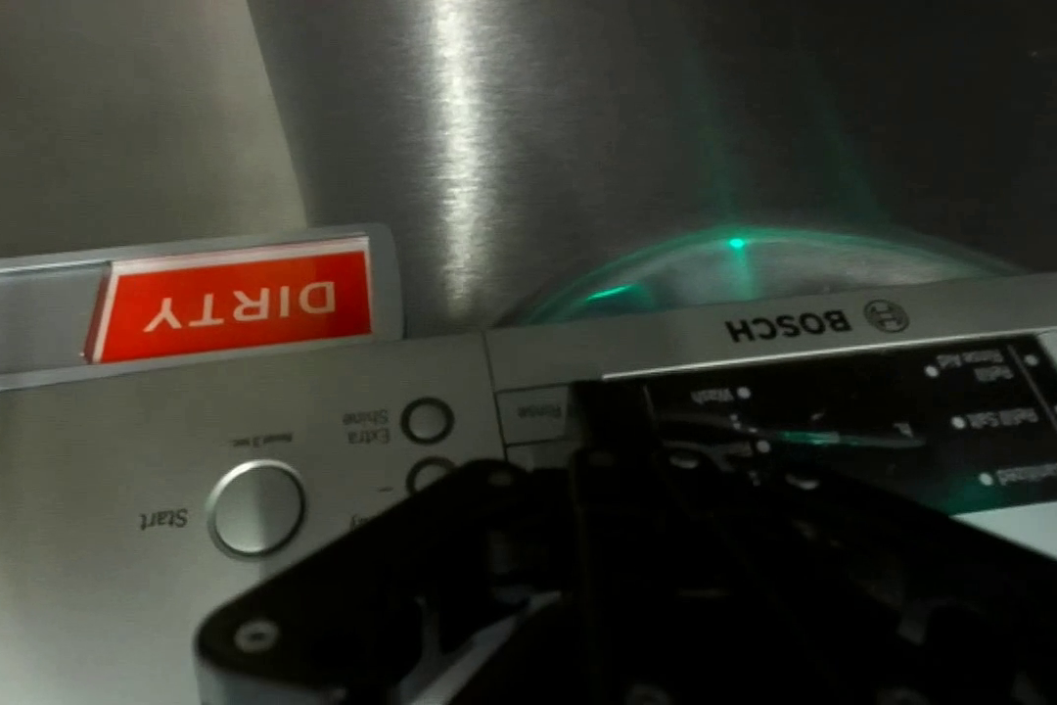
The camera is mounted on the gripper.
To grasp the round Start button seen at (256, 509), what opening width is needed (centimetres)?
2.3 cm, roughly.
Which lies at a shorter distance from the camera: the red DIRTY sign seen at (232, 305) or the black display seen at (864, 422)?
It looks like the black display is nearer.
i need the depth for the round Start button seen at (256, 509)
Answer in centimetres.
The camera is 16.7 cm from the round Start button seen at (256, 509).
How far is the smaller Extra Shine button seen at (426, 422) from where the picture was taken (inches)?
Looks like 7.0 in.
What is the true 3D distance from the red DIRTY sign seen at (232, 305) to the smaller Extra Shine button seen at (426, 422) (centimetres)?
7.5 cm or so.
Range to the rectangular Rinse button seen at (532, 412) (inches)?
7.1 in.
